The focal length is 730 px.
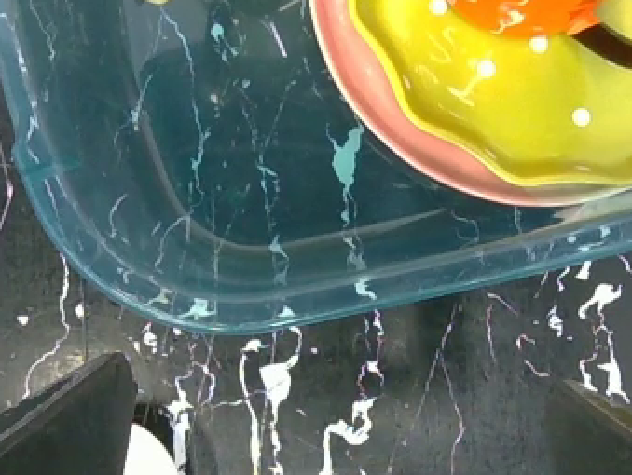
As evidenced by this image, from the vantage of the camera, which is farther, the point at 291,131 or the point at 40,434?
the point at 291,131

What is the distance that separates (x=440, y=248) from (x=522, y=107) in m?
0.072

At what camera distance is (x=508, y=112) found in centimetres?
32.4

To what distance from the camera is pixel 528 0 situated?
0.937 ft

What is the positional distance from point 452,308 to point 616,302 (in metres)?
0.078

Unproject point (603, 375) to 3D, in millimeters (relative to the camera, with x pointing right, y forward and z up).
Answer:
(136, 336, -65)

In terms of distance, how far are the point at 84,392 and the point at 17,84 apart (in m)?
0.174

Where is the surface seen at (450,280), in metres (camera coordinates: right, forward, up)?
(0.048, 0.258, -0.015)

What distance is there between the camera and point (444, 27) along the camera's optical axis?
1.073 feet

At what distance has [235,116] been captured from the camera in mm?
349

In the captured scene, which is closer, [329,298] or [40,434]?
[40,434]

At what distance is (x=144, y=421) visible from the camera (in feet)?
1.107

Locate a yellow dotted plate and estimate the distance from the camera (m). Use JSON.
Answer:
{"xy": [556, 73], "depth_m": 0.325}

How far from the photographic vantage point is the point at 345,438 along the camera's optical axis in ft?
1.101

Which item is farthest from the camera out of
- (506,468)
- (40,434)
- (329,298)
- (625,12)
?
(506,468)

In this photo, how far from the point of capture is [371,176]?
34.5 cm

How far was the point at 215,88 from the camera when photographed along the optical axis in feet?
1.149

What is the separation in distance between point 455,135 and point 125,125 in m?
0.153
